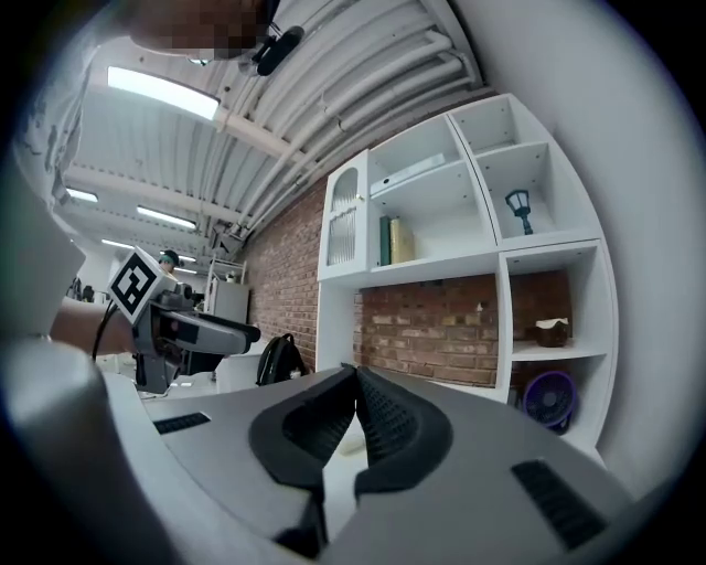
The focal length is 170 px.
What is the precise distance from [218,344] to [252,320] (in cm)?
282.0

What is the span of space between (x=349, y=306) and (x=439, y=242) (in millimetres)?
576

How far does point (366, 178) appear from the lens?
0.697m

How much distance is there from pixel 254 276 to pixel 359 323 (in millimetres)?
2463

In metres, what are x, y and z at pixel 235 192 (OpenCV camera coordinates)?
(-2.071, -1.571, 2.325)

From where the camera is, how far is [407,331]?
0.808 metres

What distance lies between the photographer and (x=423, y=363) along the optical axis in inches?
28.47

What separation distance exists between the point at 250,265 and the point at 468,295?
3.416m

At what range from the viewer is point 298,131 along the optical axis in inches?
54.57

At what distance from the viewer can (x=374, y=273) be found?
0.627 meters

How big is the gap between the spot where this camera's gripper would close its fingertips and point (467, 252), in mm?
450

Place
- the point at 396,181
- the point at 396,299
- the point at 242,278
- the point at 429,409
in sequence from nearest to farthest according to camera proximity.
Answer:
the point at 429,409 → the point at 396,181 → the point at 396,299 → the point at 242,278

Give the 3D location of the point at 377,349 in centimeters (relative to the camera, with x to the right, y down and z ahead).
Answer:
(13.0, 37.6, 90.4)

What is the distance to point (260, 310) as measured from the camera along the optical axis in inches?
86.82

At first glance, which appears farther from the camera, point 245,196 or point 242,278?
point 242,278

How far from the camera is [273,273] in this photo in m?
2.076

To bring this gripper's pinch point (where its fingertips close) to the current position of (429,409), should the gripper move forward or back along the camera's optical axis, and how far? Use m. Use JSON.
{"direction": "back", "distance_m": 0.052}

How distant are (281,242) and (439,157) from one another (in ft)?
6.611

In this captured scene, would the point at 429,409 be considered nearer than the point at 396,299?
Yes

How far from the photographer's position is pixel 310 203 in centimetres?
172.6

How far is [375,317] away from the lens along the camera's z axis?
3.114 ft

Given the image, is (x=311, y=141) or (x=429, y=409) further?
(x=311, y=141)

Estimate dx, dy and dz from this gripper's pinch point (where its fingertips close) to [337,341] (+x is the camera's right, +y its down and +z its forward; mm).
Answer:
(-86, 254, 736)

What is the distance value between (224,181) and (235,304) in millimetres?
2016

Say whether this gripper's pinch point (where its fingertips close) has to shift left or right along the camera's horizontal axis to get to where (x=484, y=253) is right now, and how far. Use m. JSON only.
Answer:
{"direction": "right", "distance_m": 0.348}

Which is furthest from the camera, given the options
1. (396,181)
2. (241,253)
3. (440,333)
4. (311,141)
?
(241,253)

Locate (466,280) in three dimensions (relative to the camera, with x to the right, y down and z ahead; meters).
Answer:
(0.493, -0.009, 0.662)
